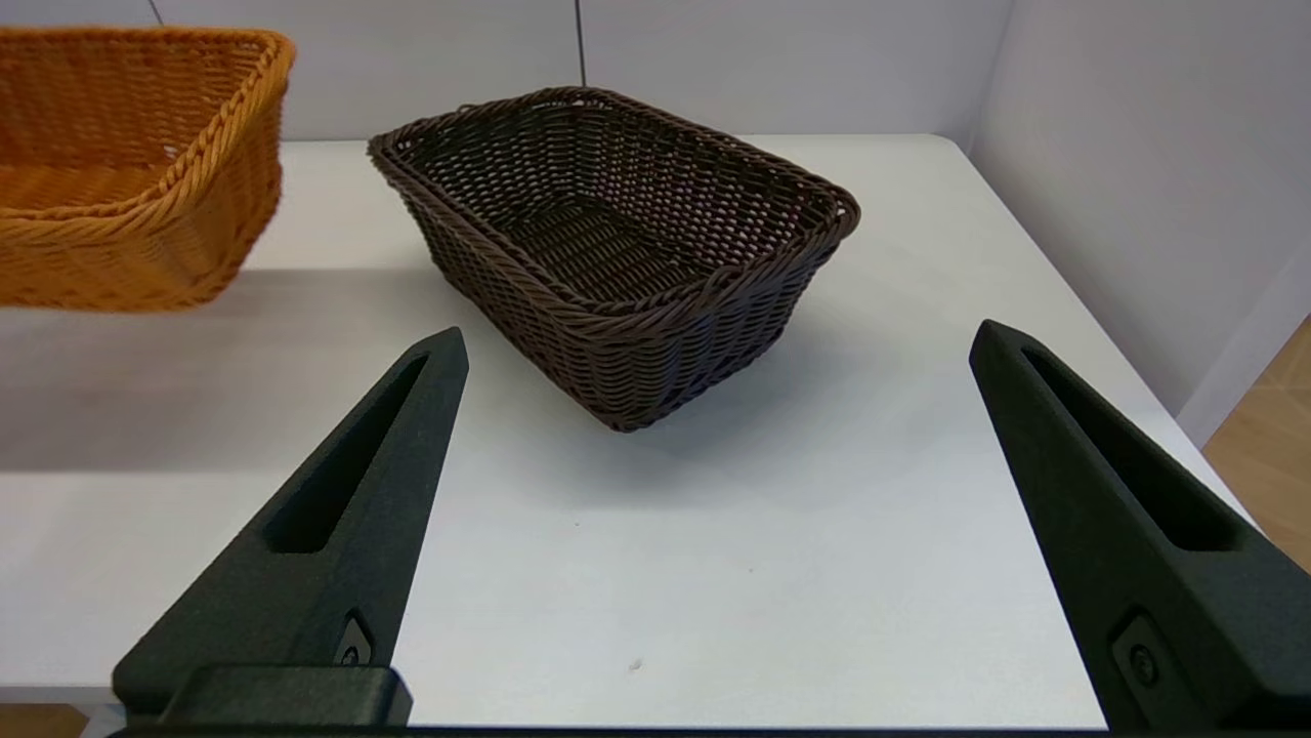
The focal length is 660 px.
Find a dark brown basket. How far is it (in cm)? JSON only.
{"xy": [615, 235], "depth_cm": 53.2}
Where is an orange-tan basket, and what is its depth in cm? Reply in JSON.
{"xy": [134, 173], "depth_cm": 46.8}
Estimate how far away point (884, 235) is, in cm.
55.3
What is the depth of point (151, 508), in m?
0.352
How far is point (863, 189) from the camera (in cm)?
62.0
